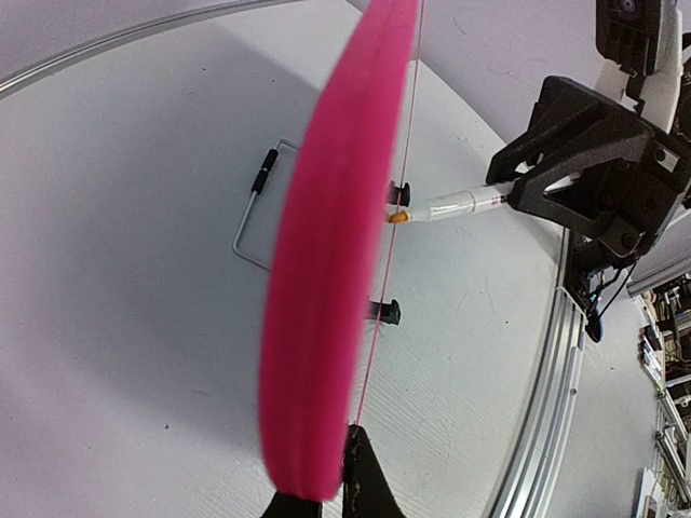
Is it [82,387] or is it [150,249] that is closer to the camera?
[82,387]

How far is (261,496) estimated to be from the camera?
241mm

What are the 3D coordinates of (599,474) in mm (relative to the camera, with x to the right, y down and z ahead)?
(430, 362, 416)

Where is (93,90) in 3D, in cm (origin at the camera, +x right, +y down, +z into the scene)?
(-26.9, -18.0, 31.9)

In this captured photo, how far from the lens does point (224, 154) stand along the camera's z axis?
0.363m

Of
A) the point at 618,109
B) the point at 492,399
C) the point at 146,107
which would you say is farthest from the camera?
the point at 492,399

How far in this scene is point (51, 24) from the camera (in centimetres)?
28.3

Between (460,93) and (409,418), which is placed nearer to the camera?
(409,418)

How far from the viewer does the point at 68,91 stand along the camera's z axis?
0.304 metres

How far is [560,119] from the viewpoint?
0.468 feet

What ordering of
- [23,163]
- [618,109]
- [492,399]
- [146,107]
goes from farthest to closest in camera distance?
[492,399] → [146,107] → [23,163] → [618,109]

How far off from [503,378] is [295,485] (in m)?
0.428

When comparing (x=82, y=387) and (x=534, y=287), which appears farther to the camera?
(x=534, y=287)

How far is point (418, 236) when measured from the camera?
44.6 centimetres

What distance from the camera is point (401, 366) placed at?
353 mm

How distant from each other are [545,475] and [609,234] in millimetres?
381

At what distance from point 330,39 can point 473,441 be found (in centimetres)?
64.6

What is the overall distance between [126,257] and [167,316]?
6.2cm

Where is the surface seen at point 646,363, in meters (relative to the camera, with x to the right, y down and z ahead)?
(0.742, 0.265, 0.634)

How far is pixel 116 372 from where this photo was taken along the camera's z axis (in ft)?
0.763

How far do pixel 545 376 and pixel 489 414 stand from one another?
13.7 cm

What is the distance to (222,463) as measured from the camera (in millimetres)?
240

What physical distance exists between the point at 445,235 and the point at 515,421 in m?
0.261
